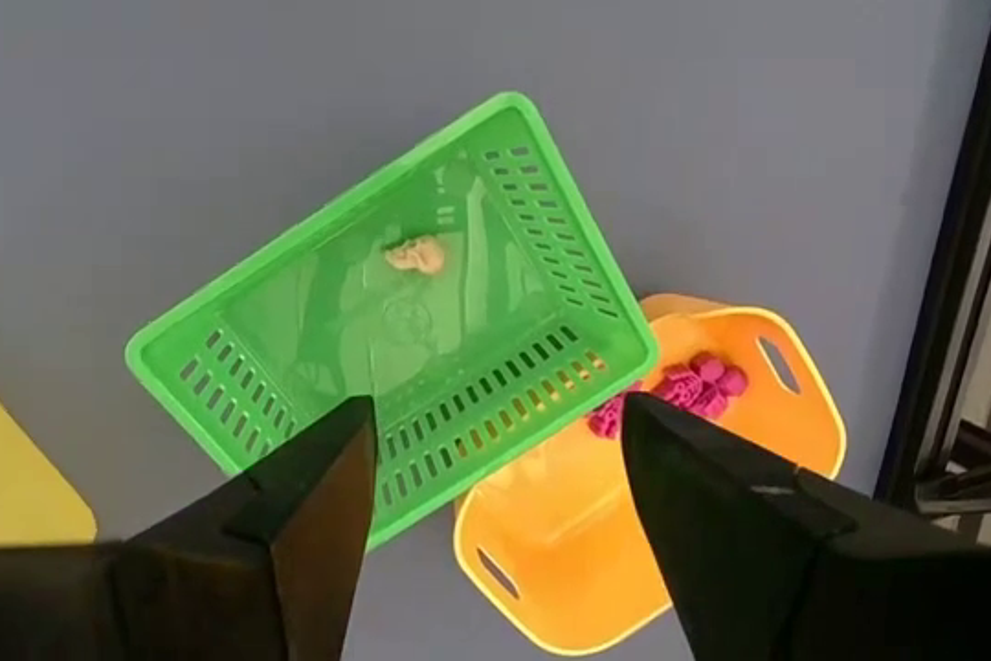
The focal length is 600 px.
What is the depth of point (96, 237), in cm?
22.7
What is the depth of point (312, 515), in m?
0.07
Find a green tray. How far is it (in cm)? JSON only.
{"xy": [487, 347], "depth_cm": 26.4}
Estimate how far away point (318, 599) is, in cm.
7.3
